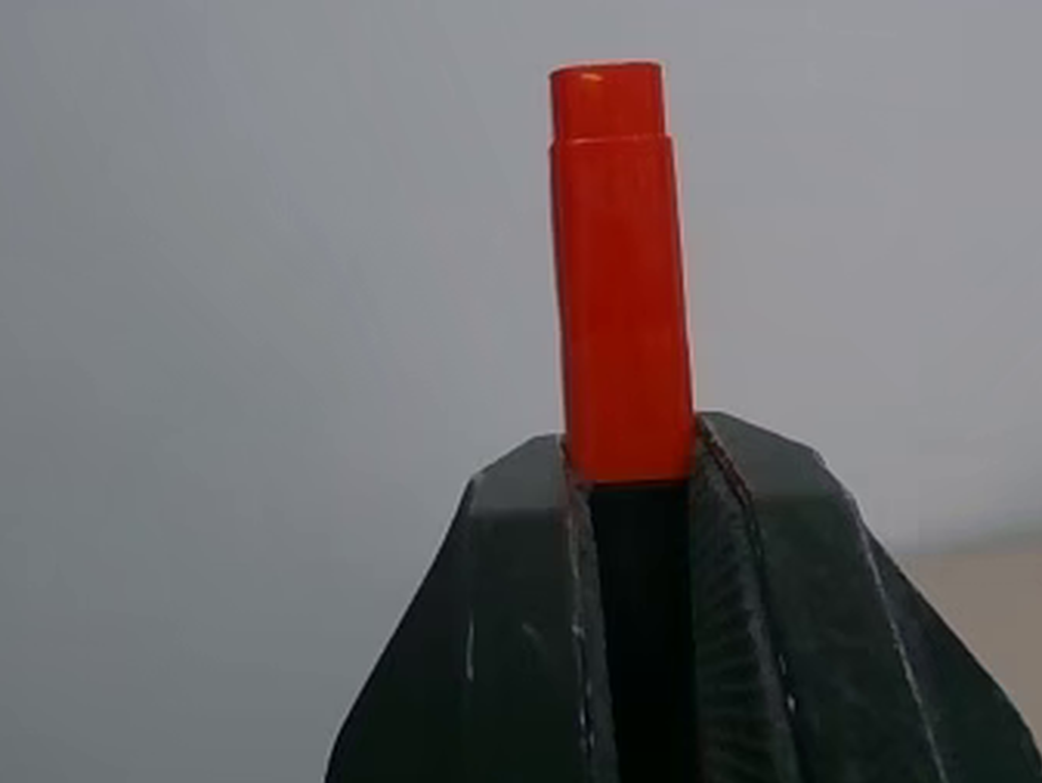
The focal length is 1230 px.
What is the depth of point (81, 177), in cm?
75.0
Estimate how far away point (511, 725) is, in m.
0.063
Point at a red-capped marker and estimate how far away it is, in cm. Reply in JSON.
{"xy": [616, 270], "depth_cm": 9.6}
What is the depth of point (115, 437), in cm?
77.9
